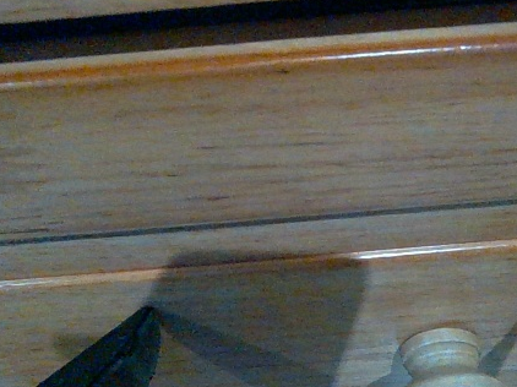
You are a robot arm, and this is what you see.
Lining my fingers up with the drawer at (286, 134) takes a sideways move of 0.012 meters to the left.
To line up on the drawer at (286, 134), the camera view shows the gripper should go up.
